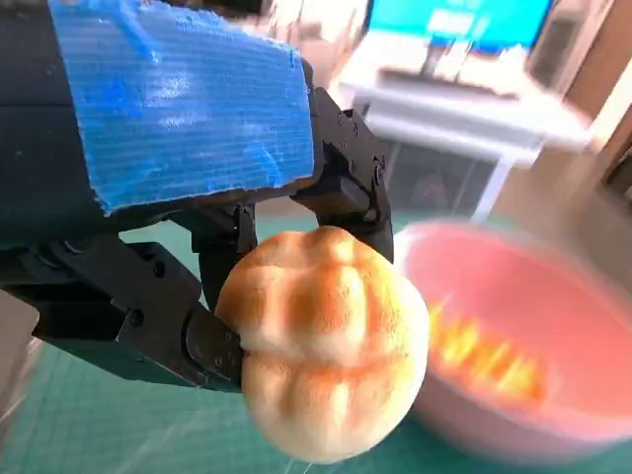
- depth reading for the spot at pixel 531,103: 118.1 cm
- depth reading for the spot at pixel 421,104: 104.1 cm
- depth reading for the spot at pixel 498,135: 107.1 cm
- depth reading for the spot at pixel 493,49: 114.3 cm
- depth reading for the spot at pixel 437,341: 32.1 cm
